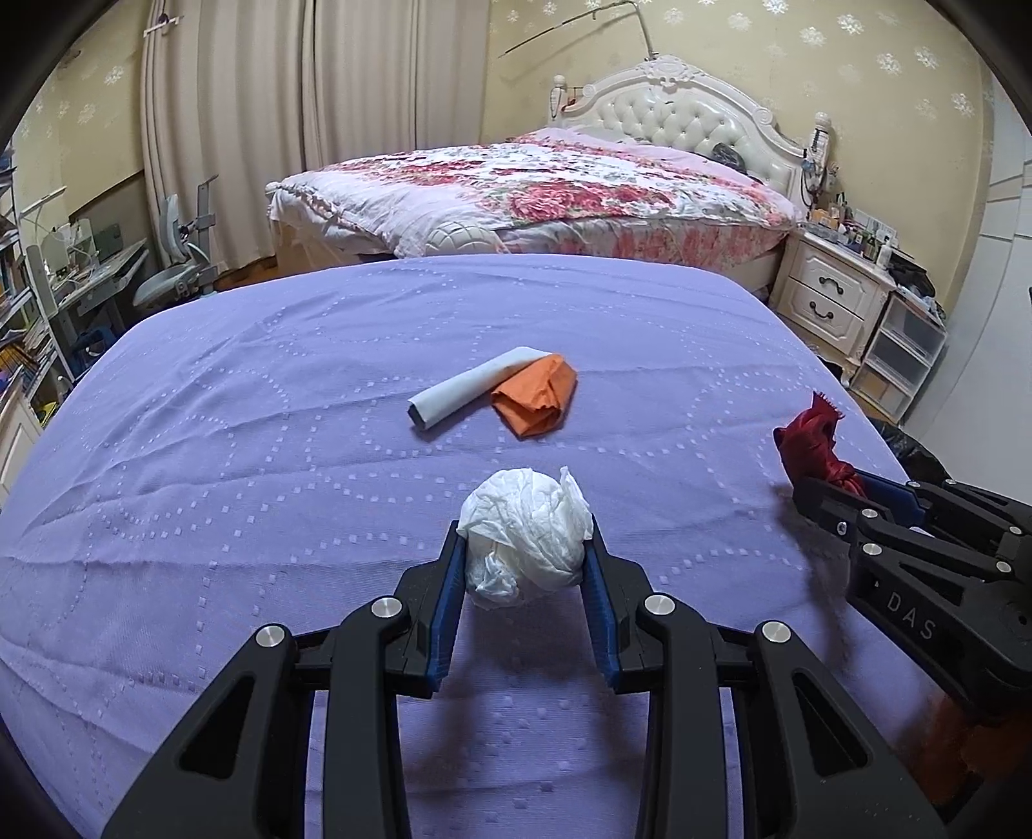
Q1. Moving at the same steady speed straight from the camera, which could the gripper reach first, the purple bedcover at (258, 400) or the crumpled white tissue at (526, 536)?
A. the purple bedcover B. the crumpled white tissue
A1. B. the crumpled white tissue

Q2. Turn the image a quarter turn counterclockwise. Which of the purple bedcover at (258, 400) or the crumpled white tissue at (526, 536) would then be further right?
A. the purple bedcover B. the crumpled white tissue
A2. B. the crumpled white tissue

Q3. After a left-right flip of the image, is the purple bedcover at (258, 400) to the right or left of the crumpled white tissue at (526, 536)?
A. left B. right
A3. B. right

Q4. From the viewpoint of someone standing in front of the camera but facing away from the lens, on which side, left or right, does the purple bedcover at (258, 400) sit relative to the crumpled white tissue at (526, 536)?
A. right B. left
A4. B. left

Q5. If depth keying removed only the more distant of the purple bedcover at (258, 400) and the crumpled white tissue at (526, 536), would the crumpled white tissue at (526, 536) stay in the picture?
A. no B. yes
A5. B. yes

